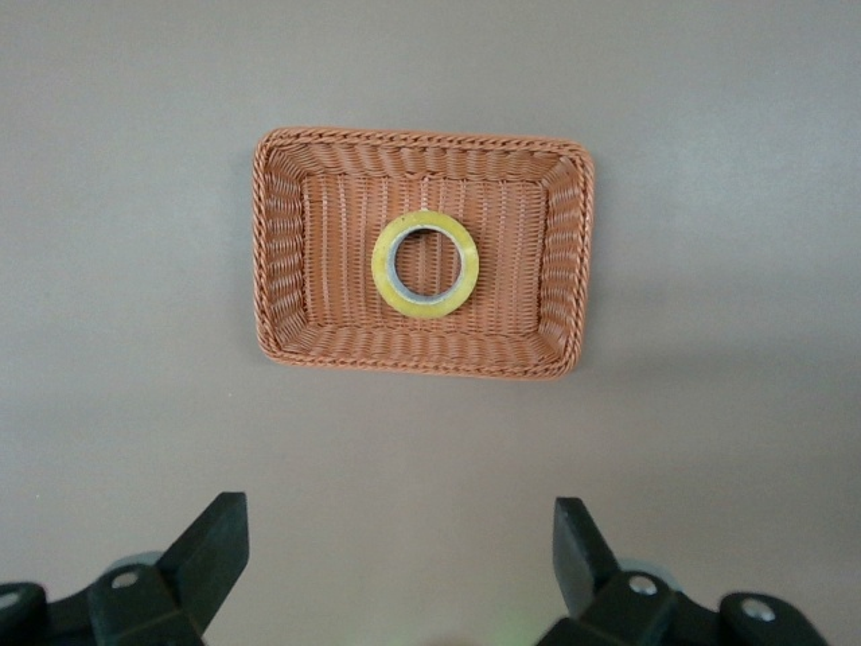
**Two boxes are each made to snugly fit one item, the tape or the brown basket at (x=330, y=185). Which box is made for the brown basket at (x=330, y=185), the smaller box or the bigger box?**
The bigger box.

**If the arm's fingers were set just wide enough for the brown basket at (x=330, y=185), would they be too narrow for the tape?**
No.

